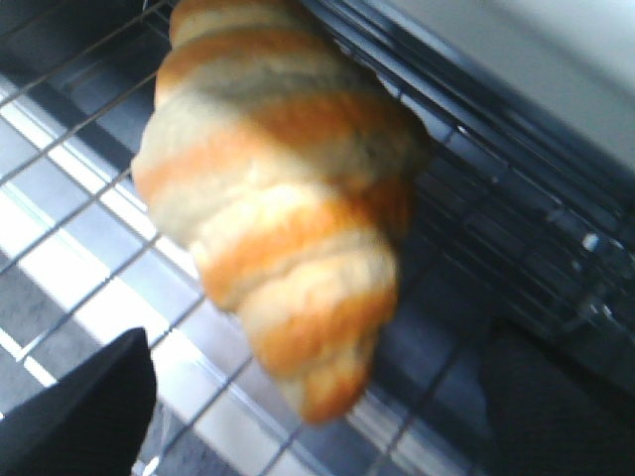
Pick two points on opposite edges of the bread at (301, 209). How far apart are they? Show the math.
Actual size ~ 8.3 cm
Opposite edges: (131, 165), (401, 236)
Size in the image = sqrt((401 - 131)**2 + (236 - 165)**2) = 279 px
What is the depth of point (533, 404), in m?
0.09
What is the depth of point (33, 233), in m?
0.18
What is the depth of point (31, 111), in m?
0.20
